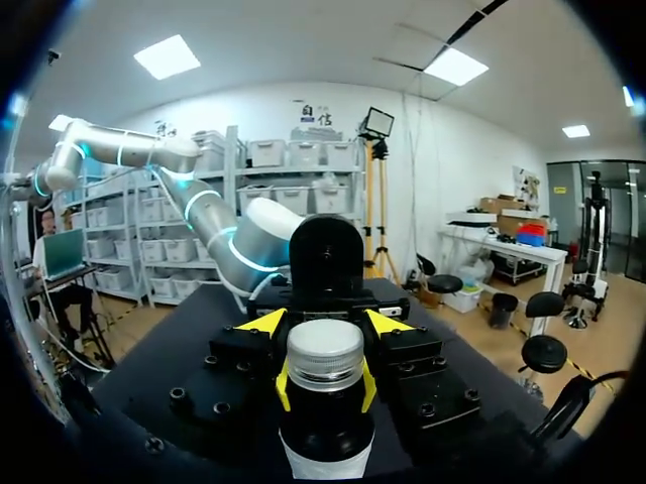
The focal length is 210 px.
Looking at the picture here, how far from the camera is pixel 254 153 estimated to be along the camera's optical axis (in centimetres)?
162.9

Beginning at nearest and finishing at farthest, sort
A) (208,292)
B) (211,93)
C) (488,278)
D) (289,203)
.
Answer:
(208,292)
(289,203)
(211,93)
(488,278)

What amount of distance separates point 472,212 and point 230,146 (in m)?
2.40

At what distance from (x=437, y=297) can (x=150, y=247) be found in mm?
2960

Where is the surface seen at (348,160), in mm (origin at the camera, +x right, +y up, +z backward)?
(184, 692, -1794)

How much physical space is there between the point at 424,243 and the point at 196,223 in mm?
2538

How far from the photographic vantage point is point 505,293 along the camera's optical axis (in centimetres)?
134.8

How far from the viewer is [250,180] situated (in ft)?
6.49

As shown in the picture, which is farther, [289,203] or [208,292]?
[289,203]

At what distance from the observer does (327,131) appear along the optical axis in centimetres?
218.1

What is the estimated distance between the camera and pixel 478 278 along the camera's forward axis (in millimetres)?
2063

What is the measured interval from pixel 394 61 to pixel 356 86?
25.86 inches

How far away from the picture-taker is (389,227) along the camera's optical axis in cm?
237.2

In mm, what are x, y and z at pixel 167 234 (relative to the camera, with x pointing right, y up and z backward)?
(-1837, 50, -1924)

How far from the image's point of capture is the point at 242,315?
49.2 centimetres

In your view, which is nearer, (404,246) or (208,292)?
(208,292)

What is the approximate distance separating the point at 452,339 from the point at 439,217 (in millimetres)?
2429

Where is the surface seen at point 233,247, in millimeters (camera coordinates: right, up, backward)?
(-157, -14, -330)

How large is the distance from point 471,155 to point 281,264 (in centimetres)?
321.6

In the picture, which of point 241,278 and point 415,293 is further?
point 415,293

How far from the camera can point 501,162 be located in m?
2.47

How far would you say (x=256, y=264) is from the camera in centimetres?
32.6

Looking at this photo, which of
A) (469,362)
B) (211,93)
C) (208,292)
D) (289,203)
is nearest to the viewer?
(469,362)
